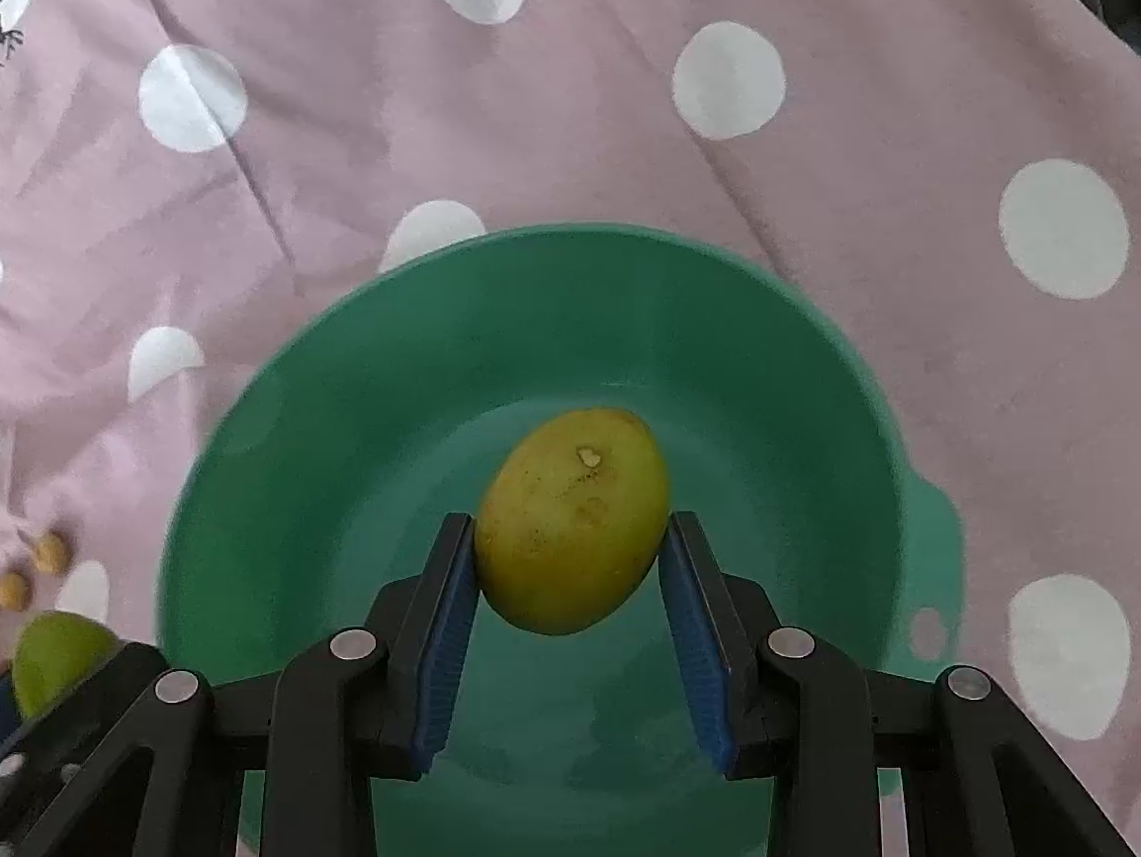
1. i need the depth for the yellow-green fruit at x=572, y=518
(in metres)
about 0.103 m
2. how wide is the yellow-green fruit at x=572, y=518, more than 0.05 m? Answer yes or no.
no
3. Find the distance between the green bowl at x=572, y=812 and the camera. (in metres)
about 0.148 m
